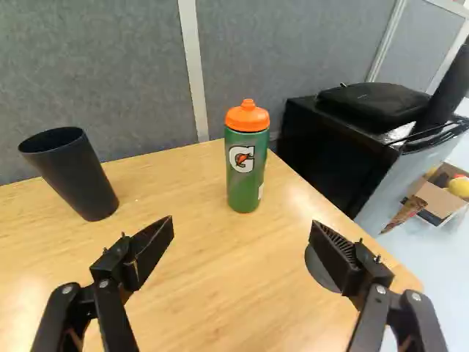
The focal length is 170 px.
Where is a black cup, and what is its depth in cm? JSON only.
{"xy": [72, 177], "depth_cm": 27.4}
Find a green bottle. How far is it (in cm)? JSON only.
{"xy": [245, 174], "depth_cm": 30.7}
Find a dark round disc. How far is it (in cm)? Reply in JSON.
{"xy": [314, 266], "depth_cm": 29.1}
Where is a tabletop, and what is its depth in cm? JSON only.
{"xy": [198, 257], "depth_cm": 30.0}
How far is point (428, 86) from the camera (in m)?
1.154
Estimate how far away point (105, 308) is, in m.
0.089
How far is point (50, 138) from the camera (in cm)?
28.4
